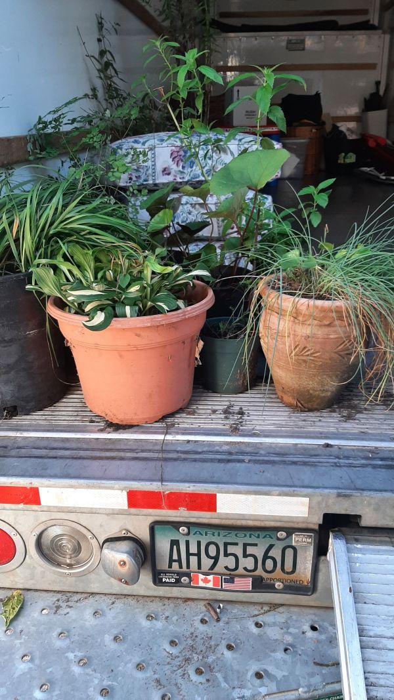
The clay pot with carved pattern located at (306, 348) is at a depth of 1.45 m.
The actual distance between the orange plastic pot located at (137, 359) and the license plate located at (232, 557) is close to 0.43 m.
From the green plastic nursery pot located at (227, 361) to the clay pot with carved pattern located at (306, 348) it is 0.22 m.
